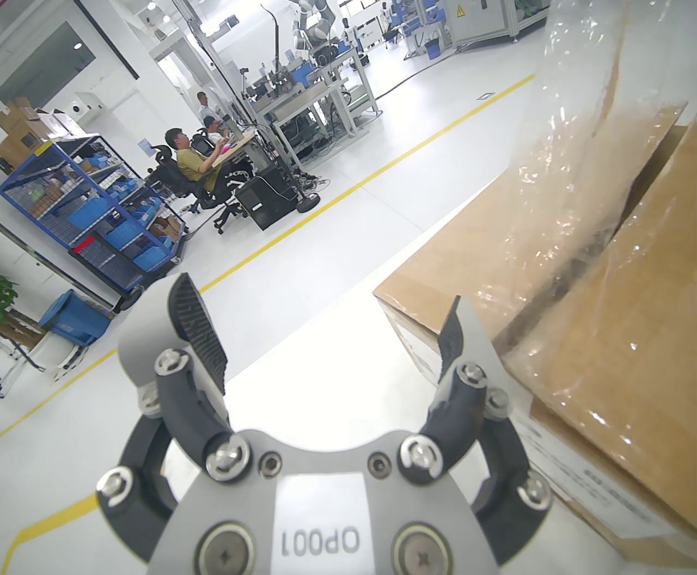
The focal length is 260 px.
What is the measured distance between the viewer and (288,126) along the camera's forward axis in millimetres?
3626

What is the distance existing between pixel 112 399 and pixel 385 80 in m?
5.950

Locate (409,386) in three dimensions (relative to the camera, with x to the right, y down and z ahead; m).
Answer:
(0.104, 0.136, 0.342)

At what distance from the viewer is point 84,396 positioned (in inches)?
85.40

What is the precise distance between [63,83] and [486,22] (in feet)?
20.848

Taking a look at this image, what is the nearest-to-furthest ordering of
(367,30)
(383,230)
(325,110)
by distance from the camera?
(383,230), (325,110), (367,30)

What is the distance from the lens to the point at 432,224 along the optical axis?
59.77 inches

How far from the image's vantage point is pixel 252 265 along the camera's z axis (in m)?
2.308

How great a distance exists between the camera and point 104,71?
385.0 centimetres

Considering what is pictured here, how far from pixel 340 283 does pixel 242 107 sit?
285.5 cm

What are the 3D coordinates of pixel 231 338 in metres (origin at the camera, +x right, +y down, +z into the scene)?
(-0.665, 0.369, 1.731)

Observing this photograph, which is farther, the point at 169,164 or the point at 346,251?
the point at 169,164

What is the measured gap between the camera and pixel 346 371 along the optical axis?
404 millimetres

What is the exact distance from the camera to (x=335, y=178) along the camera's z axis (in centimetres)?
271.8

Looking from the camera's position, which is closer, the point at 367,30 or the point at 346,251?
the point at 346,251

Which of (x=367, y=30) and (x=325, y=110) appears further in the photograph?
(x=367, y=30)

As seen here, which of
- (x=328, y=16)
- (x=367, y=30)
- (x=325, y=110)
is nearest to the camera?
(x=328, y=16)

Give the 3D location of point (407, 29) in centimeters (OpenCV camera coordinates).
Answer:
(155.5, -516.8, 496.9)

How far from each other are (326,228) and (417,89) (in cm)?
281.6

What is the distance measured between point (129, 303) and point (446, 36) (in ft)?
20.981

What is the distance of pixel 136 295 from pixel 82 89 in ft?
12.508

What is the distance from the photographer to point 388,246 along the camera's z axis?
5.186 feet

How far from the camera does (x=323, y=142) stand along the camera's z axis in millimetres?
3833
